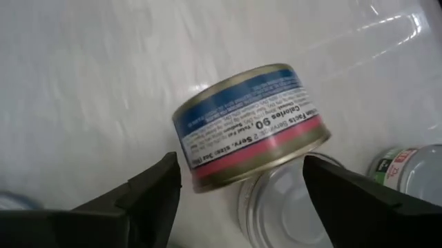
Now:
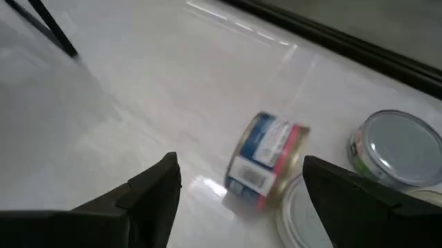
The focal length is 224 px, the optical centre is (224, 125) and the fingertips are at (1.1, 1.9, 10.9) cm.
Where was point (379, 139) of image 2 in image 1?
[425, 171]
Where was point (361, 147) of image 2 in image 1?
[395, 169]
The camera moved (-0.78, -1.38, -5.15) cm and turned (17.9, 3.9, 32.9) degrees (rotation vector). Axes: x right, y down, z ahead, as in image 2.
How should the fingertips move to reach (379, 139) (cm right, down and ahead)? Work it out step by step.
In image 1: (425, 171)
Lens distortion: small
With the camera's turn undone = (425, 171) rotated by (-17.9, -3.9, -32.9) degrees = (417, 126)
Parallax in x = 417 - 379 = 38 px
Pixels from centre = 417 - 224 = 193 px
Depth = (focal length * move right - pixels from centre * move ahead) / parallax = (224 * (-0.78) - 193 * (-5.15)) / 38 = (-174.72 - (-993.95)) / 38 = 819.23 / 38 = 21.6 cm
Right of the camera ≈ 15.1 cm
Down from the camera ≈ 1.4 cm
Offset = (right, down, depth) - fingertips = (15.1, 1.4, 21.6) - (1.1, 1.9, 10.9) = (14.0, -0.5, 10.7) cm
Between the fingers? no
